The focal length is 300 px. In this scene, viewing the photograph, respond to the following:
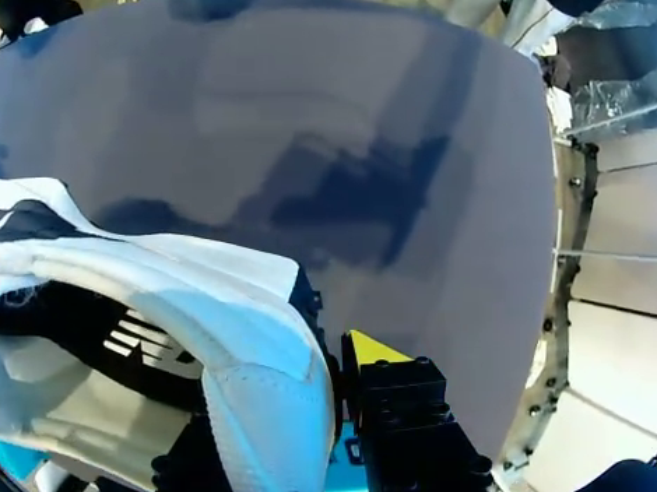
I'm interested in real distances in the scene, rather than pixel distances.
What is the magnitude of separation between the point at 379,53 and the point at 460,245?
0.30 meters

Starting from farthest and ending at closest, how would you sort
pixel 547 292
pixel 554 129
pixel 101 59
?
pixel 554 129 > pixel 547 292 > pixel 101 59

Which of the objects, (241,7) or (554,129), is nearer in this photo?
(241,7)

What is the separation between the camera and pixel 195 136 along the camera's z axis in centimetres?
33.0

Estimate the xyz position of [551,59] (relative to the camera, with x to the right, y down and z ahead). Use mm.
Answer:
(1445, -1138, 1190)

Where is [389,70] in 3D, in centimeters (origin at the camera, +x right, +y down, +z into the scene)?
(8.8, -24.6, 35.9)

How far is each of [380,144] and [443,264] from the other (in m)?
0.18

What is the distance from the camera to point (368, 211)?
36.6 centimetres

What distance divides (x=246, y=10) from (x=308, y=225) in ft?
1.11

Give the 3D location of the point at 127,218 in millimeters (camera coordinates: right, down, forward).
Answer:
(-263, -30, 323)

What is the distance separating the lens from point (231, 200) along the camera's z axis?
0.34 m

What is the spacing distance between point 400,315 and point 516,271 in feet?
0.70

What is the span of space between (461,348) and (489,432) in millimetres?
239

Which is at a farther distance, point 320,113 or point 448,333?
point 448,333

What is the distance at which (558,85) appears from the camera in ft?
4.02

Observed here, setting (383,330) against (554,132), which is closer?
(383,330)

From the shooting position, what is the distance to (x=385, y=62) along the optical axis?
0.36 m

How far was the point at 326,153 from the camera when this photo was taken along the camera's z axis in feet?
1.16

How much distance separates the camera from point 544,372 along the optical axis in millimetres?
1364

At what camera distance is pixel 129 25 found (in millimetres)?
295

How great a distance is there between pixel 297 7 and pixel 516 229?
486 millimetres

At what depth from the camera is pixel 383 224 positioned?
1.213 feet

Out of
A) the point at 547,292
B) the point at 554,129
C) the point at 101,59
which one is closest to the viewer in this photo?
the point at 101,59
